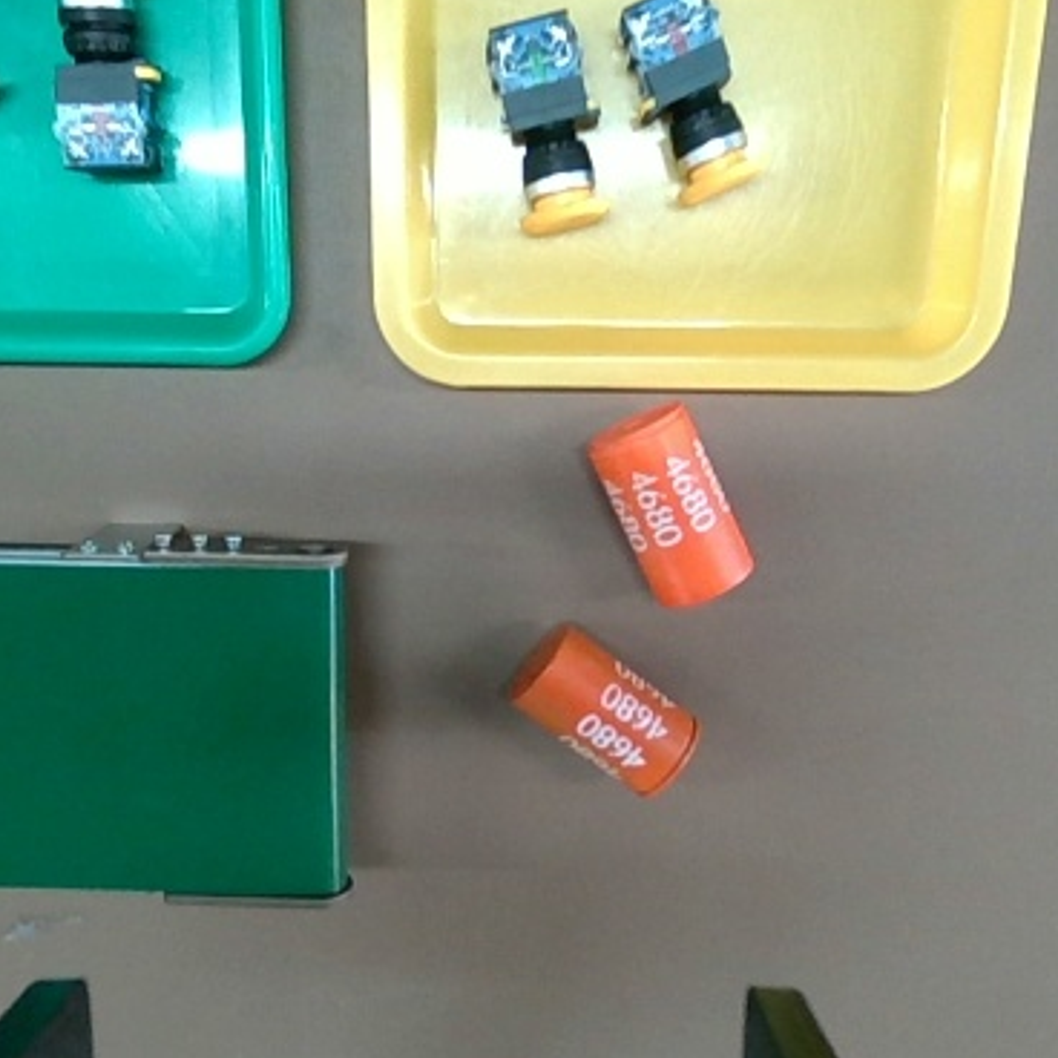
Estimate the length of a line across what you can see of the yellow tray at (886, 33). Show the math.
Physical size ≈ 26.6 cm
Edges: (372, 153), (1024, 153)
Apparent size = 1024 - 372 = 652 px
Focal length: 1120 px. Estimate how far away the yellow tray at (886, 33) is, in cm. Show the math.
Depth = focal length * physical size / apparent size = 1120 * 26.6 / 652 = 45.7 cm
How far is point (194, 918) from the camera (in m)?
0.577
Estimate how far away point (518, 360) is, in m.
0.475
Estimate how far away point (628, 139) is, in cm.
47.1
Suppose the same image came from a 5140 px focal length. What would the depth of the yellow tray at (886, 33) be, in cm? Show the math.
Depth = focal length * physical size / apparent size = 5140 * 26.6 / 652 = 209.7 cm
